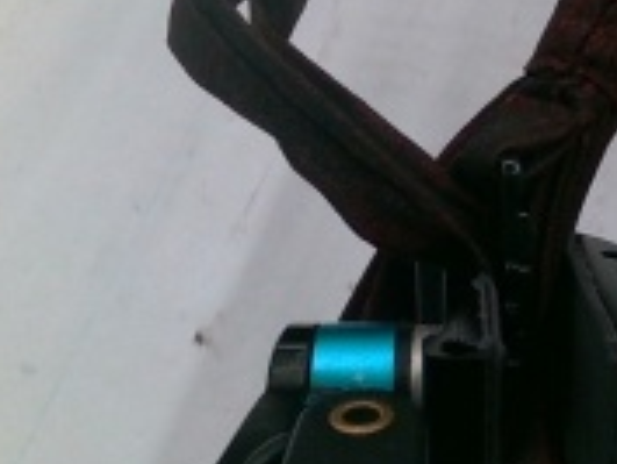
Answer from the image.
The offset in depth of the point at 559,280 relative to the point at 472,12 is -216 mm.
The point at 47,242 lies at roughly 292 mm from the camera.
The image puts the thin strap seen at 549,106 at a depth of 91 mm.
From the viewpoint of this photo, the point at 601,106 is 89 mm away.
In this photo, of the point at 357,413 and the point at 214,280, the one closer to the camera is the point at 357,413.
